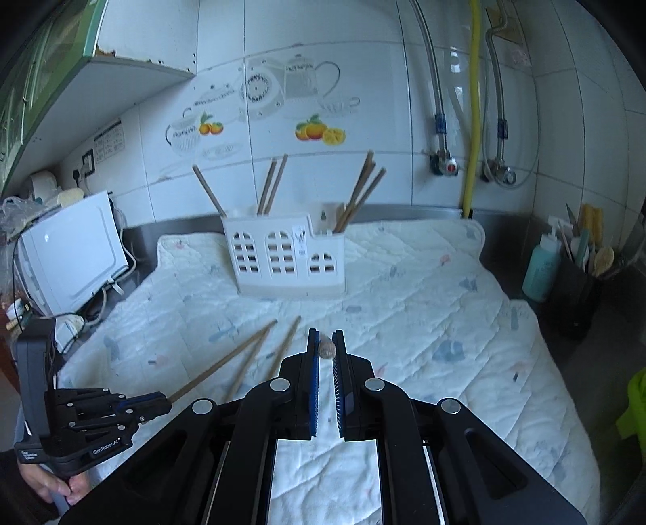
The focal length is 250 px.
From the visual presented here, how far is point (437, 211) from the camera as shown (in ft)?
1.49

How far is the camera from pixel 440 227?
1.499ft

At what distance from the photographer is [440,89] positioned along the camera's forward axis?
322mm

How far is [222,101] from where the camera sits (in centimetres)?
41.1

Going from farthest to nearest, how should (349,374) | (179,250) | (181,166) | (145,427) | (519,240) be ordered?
1. (179,250)
2. (181,166)
3. (519,240)
4. (145,427)
5. (349,374)

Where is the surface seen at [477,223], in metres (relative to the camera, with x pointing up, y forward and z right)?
(0.106, 0.438, 0.324)

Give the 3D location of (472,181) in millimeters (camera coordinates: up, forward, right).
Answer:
(193, 417, 310)

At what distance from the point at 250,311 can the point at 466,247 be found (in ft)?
1.47

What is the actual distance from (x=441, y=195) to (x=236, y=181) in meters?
0.44

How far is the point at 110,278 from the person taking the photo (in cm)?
47.8

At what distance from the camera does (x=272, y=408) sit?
0.220 feet

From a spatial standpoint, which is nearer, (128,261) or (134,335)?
(134,335)

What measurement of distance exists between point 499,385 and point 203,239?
621 millimetres

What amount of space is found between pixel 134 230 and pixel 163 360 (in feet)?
1.71

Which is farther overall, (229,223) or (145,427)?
(229,223)

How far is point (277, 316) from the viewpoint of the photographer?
0.37 m

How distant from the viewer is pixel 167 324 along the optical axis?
35.4cm

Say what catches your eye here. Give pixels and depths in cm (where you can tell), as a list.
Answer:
- teal bottle (541, 267)
- white utensil holder (285, 259): 37.8 cm
- dark utensil pot (577, 295)
